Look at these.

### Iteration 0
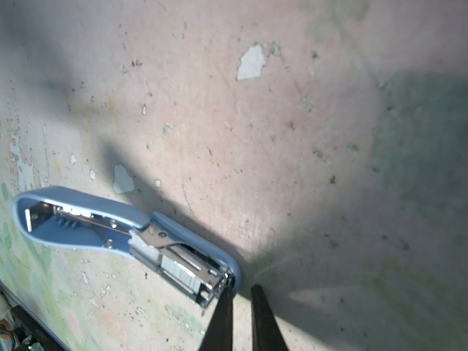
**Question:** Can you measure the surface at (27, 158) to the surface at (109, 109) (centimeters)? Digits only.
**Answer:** 13.4

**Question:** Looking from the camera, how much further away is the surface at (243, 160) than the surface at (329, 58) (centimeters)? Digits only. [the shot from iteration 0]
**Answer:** 2.1


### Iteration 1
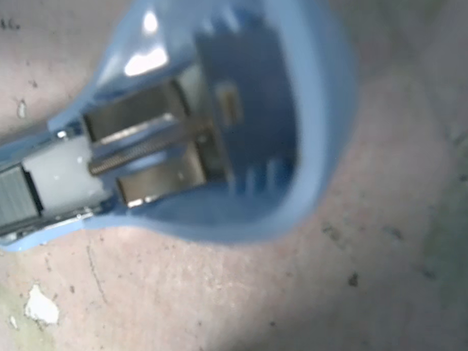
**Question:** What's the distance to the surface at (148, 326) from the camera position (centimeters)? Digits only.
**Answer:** 9.1

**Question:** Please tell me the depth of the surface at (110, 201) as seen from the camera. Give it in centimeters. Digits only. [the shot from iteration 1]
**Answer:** 7.7

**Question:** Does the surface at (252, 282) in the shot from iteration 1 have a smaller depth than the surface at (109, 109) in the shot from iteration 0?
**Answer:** Yes.


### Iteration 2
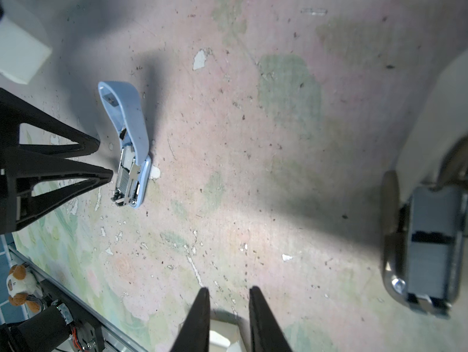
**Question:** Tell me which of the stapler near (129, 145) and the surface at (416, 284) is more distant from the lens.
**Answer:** stapler near (129, 145)

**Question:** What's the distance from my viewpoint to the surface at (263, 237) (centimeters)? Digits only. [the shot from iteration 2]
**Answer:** 13.8

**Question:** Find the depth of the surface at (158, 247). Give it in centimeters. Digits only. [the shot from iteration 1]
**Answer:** 8.5


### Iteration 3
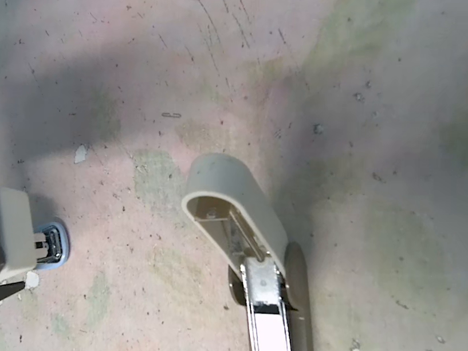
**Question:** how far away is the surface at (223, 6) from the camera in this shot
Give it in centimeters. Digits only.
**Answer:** 20.4

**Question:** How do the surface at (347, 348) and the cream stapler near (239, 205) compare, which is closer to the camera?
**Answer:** cream stapler near (239, 205)


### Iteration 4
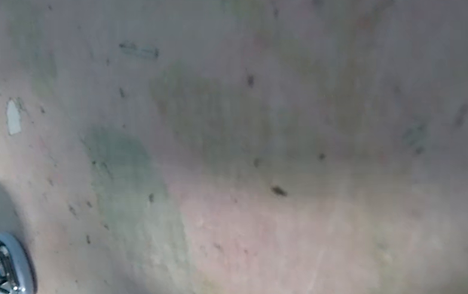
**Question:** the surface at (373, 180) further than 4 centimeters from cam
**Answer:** Yes.

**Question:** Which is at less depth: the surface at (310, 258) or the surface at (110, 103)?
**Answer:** surface at (310, 258)

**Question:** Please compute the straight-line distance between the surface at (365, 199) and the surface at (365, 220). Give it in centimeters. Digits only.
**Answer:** 0.3

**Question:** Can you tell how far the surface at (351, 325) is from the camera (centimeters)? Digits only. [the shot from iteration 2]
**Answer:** 12.1

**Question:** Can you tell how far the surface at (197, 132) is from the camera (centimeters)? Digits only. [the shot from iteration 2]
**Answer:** 14.8

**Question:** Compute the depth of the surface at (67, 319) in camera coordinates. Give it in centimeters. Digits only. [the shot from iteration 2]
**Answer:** 31.4

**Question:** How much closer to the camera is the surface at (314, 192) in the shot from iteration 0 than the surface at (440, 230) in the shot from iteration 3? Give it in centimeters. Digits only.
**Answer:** 9.1

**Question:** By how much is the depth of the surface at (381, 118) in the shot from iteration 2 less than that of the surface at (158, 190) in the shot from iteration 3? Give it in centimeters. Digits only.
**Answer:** 11.6

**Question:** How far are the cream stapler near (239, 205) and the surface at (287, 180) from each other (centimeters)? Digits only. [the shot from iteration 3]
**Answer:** 6.3

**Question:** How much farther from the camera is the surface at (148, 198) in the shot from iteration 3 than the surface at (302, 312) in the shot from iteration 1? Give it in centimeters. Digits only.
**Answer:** 14.0

